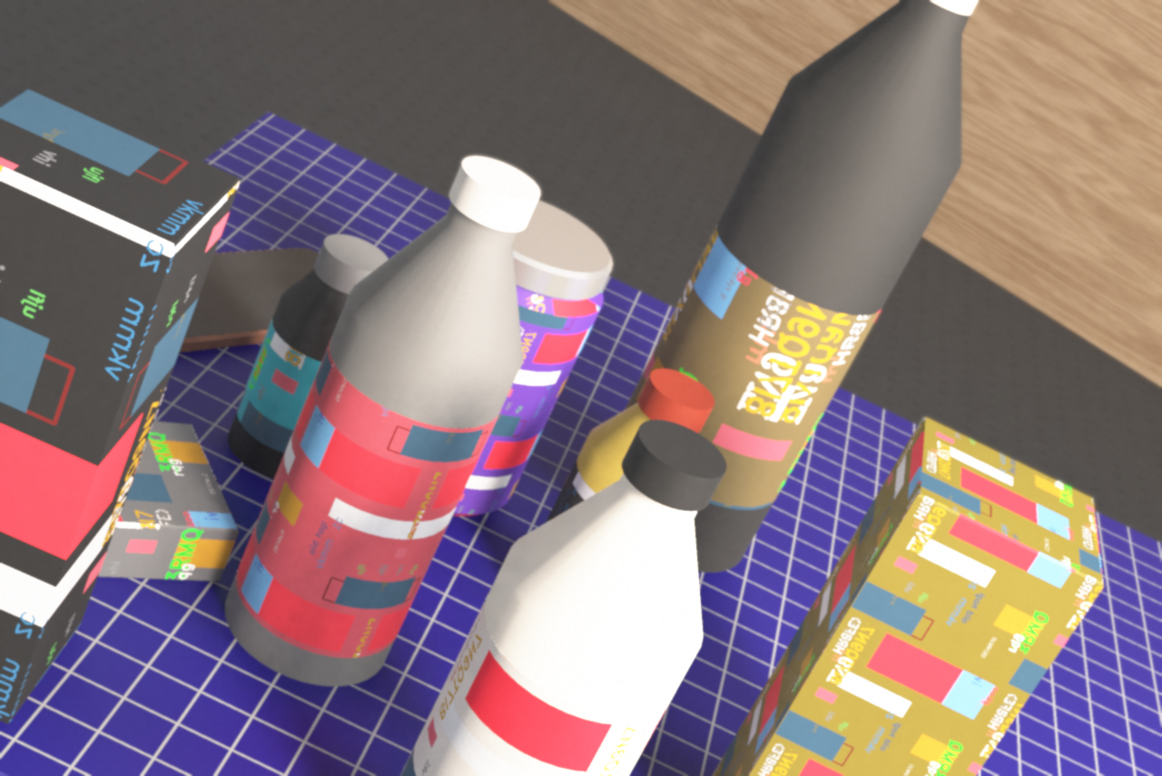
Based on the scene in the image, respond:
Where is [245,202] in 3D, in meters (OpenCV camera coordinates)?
(-0.193, -0.107, 1.050)

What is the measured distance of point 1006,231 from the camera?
345.4 centimetres

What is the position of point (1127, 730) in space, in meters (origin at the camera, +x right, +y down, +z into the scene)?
(0.284, 0.178, 0.950)

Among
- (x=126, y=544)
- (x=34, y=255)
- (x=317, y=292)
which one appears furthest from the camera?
(x=317, y=292)

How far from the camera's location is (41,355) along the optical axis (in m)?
0.567

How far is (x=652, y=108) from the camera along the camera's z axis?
11.569 feet

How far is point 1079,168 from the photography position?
3.359m

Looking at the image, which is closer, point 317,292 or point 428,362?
point 428,362

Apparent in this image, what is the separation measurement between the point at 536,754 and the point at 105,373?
18.0 cm

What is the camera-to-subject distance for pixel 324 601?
696 mm

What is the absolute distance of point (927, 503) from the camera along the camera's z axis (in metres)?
0.628

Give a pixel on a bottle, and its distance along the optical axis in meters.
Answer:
[583, 627], 0.561 meters

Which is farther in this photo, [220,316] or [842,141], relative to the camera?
[220,316]

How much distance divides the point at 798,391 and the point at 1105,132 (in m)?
2.647

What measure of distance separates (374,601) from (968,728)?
0.743 feet

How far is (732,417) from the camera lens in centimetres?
86.3

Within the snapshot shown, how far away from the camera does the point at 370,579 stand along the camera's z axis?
2.275 ft

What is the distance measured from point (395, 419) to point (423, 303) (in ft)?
0.143
